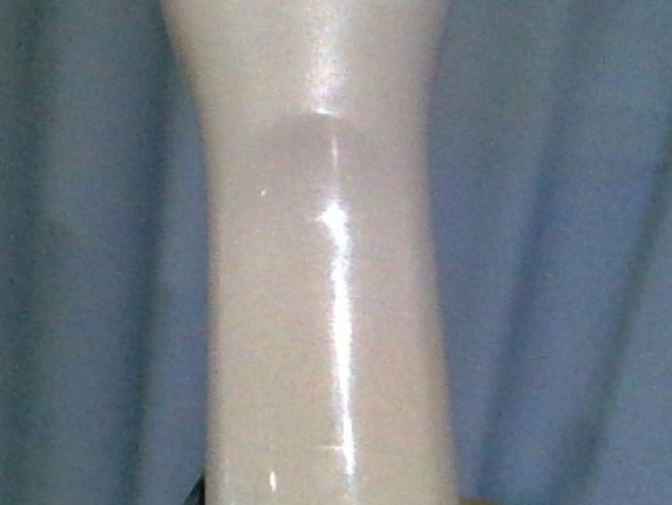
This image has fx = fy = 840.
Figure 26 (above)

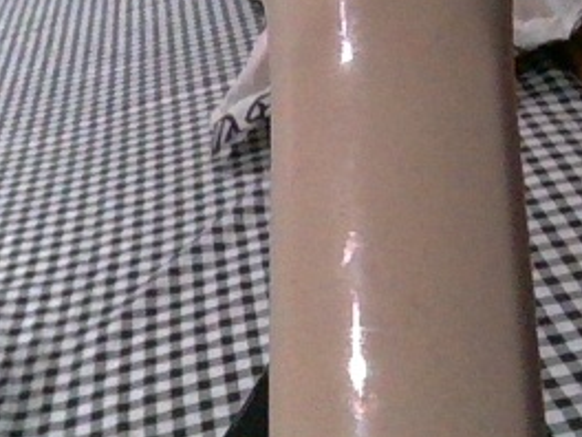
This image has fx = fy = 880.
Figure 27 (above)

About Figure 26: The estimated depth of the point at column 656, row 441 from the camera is 620 millimeters.
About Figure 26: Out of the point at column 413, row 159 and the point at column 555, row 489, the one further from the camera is the point at column 555, row 489.
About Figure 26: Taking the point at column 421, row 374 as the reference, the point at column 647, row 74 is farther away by 510 millimeters.
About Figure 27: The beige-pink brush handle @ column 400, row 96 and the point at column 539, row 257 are 637 millimeters apart.
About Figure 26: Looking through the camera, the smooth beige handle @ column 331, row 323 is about 77 millimeters away.
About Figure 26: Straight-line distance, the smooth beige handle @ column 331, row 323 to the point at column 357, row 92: 25 millimeters.
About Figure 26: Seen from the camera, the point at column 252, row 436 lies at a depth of 75 millimeters.
